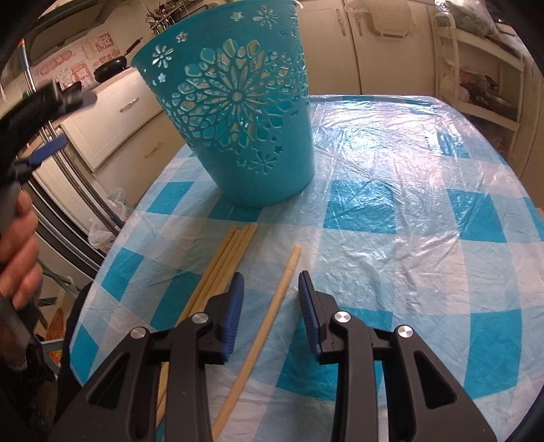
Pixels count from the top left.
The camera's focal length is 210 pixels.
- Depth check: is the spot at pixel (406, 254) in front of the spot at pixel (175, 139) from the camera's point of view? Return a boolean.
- true
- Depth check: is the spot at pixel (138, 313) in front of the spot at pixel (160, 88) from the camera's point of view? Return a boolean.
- false
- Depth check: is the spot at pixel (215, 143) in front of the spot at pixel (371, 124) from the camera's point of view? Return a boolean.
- true
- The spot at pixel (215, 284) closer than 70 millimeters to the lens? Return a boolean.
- false
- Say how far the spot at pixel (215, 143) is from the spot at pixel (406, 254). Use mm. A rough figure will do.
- 150 millimeters
